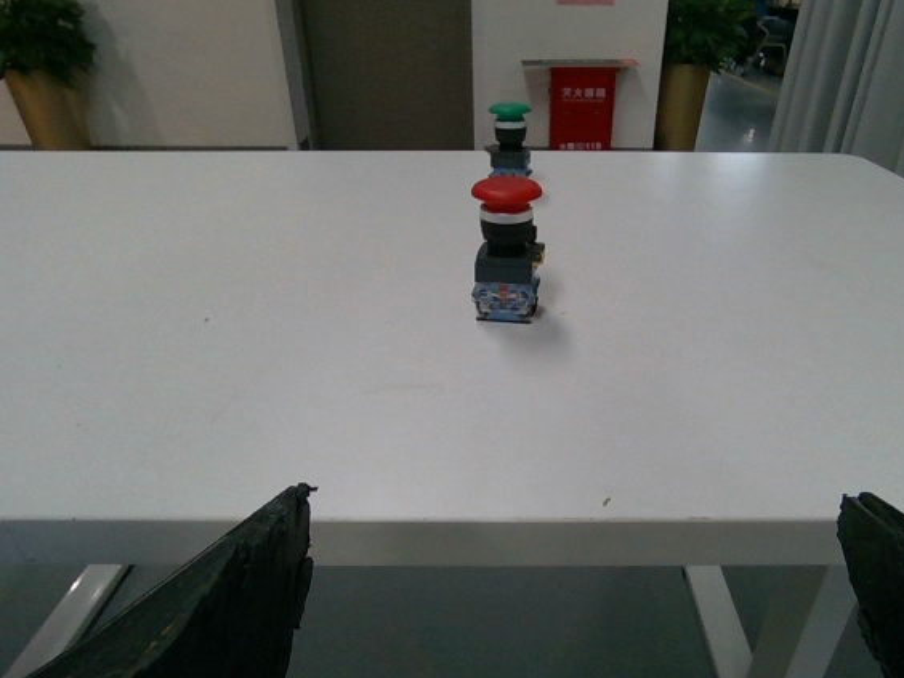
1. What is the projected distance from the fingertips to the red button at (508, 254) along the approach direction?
Looks like 25.2 cm.
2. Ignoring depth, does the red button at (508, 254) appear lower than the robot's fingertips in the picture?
No.
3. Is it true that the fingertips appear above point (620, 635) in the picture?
Yes.
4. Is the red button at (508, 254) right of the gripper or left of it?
The answer is left.
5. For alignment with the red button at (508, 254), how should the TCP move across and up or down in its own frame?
You'd move 1.2 cm to the left and 5.1 cm down.
